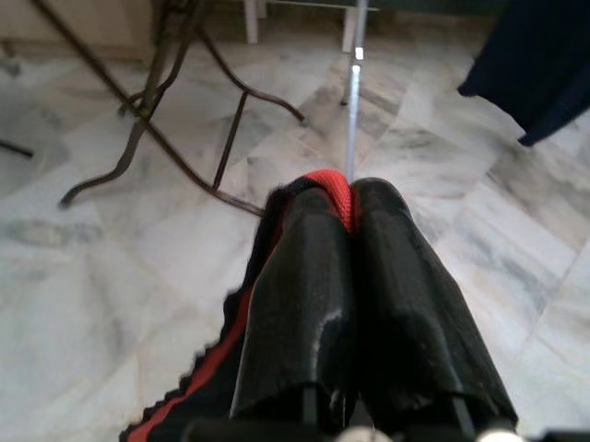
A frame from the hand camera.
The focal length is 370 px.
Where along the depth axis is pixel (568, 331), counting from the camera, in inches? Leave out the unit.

33.2

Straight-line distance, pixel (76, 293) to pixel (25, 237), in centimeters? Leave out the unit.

23.4

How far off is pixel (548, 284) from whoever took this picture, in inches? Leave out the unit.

35.8

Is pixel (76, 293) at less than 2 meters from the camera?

Yep.

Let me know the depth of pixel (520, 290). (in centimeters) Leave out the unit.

89.7

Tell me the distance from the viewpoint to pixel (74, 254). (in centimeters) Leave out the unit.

91.3

